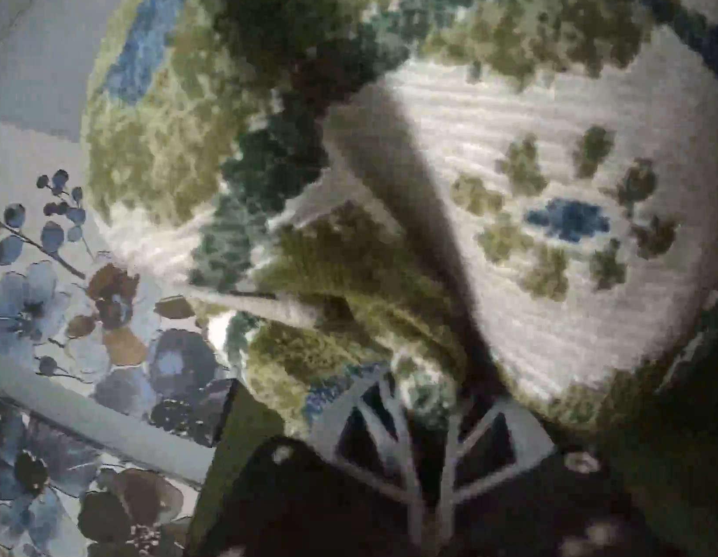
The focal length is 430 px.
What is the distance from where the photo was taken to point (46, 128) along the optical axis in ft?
4.133

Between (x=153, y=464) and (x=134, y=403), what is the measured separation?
0.492ft

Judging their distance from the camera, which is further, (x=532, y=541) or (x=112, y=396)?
(x=112, y=396)

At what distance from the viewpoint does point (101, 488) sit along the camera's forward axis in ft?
3.233

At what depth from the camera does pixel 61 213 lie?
45.26 inches

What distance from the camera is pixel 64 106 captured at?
127.9cm

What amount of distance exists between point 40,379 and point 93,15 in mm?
1222

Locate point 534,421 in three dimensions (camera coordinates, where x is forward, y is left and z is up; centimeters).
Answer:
(8.5, -3.6, -3.1)

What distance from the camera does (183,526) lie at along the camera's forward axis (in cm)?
96.2

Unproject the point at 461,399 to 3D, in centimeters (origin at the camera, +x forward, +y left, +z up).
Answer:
(9.3, -2.2, -2.7)

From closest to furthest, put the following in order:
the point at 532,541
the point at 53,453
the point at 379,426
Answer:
the point at 532,541
the point at 379,426
the point at 53,453

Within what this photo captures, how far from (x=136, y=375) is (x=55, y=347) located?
0.791 feet

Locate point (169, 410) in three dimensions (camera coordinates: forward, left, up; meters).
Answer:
(1.026, 0.447, -0.308)

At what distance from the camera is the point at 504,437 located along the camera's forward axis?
3.38 inches

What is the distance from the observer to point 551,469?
72mm

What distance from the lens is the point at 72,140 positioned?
123.5cm

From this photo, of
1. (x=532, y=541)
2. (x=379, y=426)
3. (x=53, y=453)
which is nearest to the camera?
(x=532, y=541)

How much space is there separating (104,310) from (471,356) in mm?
1193

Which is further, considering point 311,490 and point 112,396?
point 112,396

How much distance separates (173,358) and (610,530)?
111.8 centimetres

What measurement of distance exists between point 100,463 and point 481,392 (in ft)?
3.890

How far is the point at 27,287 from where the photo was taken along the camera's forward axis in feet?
3.623
